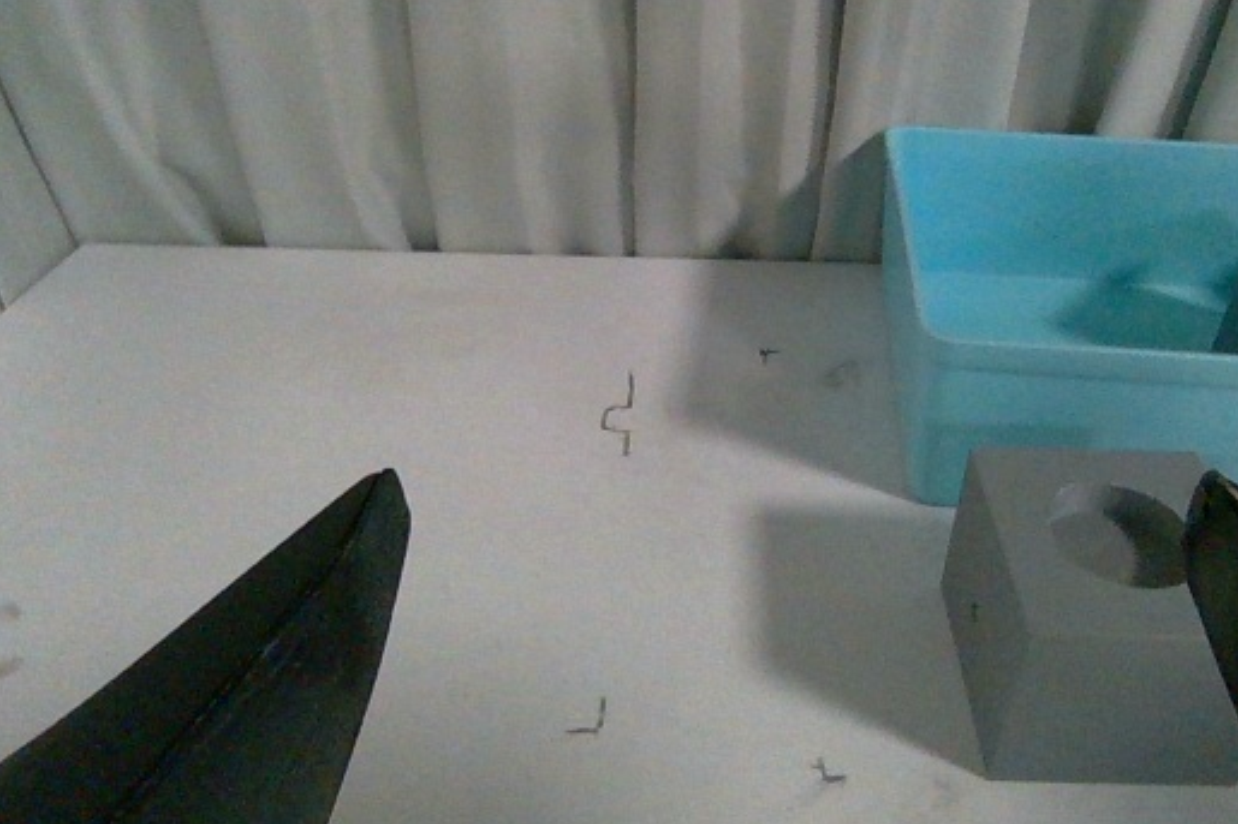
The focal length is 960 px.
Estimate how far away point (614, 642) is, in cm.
39.5
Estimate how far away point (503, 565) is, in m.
0.430
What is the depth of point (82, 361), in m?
0.550
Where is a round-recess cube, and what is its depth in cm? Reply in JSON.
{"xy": [1092, 608], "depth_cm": 30.9}
